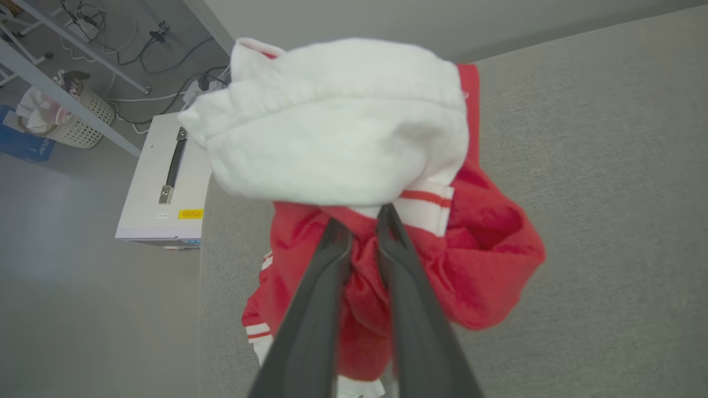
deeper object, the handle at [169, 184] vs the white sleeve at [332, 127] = handle
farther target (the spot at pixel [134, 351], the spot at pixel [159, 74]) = spot at pixel [159, 74]
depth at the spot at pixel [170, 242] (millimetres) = 651
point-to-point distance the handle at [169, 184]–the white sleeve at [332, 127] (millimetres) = 658
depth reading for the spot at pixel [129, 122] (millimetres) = 979
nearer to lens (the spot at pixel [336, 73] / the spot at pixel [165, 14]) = spot at pixel [336, 73]
